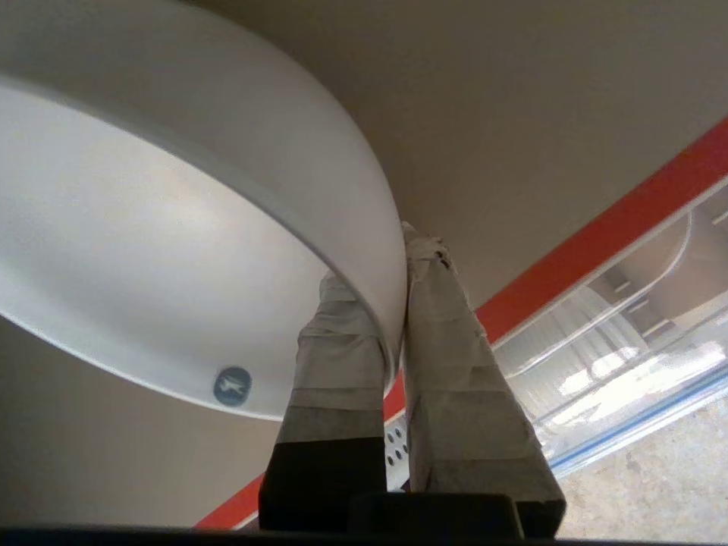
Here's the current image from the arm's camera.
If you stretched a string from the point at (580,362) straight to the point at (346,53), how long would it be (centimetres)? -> ~24.7 cm
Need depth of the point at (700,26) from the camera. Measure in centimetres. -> ~11.1 cm
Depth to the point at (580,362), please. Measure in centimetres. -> ~31.3 cm
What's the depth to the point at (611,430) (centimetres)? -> ~29.9 cm
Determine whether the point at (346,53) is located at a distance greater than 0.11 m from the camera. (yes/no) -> Yes
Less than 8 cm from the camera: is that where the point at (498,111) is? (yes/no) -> No
